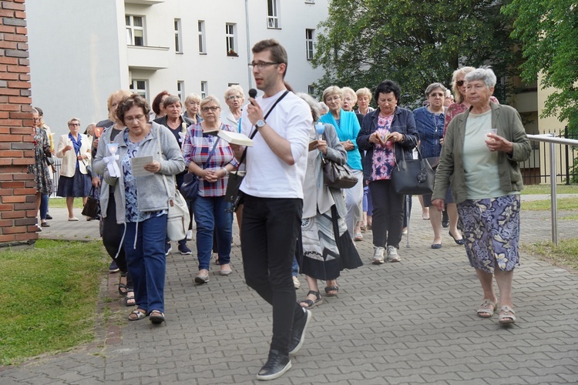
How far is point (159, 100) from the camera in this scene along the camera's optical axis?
414 inches

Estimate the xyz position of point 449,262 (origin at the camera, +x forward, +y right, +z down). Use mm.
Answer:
(9195, 1802, 782)

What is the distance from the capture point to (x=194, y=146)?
892 centimetres

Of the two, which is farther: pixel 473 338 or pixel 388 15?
pixel 388 15

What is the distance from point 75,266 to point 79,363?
3985mm

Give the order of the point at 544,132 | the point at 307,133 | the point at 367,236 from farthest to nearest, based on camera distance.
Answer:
the point at 544,132 > the point at 367,236 > the point at 307,133

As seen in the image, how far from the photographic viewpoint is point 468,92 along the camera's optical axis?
6.46 meters

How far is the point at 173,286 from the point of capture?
8.62 meters

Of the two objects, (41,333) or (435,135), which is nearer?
(41,333)

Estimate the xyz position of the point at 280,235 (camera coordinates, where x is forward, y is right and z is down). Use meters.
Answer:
(5.32, -0.06, 0.28)

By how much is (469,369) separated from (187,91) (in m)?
42.5

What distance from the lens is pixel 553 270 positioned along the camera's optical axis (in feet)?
27.4

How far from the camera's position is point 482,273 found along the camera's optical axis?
6.57 metres

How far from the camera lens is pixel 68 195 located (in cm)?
1628

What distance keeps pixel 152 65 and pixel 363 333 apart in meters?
39.1

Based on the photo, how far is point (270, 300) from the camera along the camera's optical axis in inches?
218

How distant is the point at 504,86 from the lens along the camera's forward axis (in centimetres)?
4250

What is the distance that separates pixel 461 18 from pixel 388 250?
32922mm

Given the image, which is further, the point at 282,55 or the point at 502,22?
the point at 502,22

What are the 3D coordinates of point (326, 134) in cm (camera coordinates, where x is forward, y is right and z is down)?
(758, 35, -54)

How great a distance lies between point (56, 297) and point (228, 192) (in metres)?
3.09

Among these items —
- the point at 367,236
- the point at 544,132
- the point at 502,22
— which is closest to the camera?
the point at 367,236

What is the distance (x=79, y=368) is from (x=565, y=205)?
1145cm
